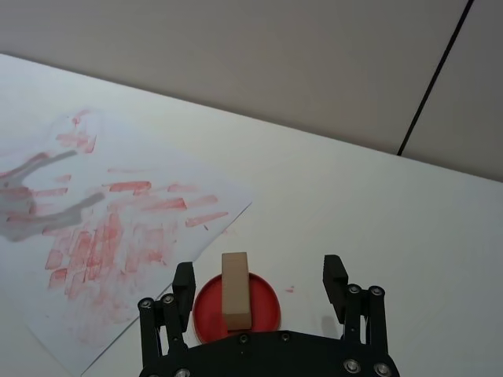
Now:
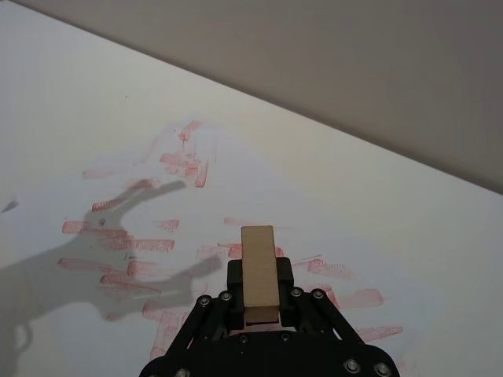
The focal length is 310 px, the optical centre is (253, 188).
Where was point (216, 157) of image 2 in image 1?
[102, 132]
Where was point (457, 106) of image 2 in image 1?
[268, 73]
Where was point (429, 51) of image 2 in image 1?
[240, 37]
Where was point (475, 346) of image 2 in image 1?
[273, 215]
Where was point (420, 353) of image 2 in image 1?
[238, 224]
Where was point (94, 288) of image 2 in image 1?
[2, 225]
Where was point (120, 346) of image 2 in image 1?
[25, 254]
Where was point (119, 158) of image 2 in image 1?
[19, 141]
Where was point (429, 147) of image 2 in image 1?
[263, 106]
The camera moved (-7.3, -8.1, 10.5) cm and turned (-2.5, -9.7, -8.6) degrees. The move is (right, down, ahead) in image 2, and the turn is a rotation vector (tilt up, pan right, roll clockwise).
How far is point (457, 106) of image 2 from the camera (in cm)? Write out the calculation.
Same point in image 1: (268, 73)
Lens distortion: small
Corrected for the turn = (268, 73) rotated by (2.5, 9.7, 8.6) degrees = (341, 62)
Disparity in x = 341 - 457 = -116 px
Pixels from centre = 341 - 253 = 88 px
Depth = (focal length × move right - pixels from centre × move ahead) / disparity = (310 × (-7.3) - 88 × 10.5) / (-116) = (-2263 - 924) / (-116) = -3187 / (-116) = 27.5 cm
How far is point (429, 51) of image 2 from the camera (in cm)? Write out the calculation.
Same point in image 1: (240, 37)
Lens distortion: small
Corrected for the turn = (240, 37) rotated by (2.5, 9.7, 8.6) degrees = (318, 21)
Disparity in x = 318 - 429 = -111 px
Pixels from centre = 318 - 253 = 65 px
Depth = (focal length × move right - pixels from centre × move ahead) / disparity = (310 × (-7.3) - 65 × 10.5) / (-111) = (-2263 - 682.5) / (-111) = -2945.5 / (-111) = 26.5 cm
